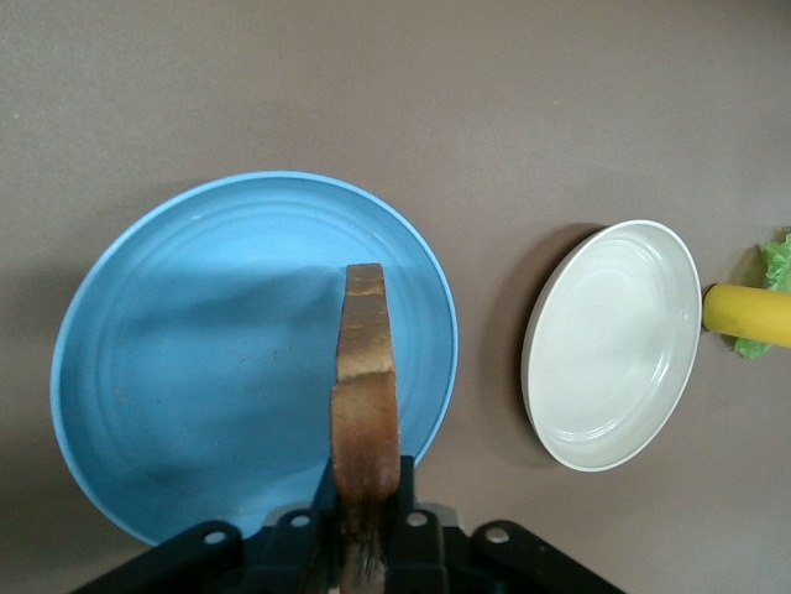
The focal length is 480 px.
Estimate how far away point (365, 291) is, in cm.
17.7
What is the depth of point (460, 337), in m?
0.320
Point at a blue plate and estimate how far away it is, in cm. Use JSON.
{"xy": [193, 364], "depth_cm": 23.3}
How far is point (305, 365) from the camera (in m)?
0.261
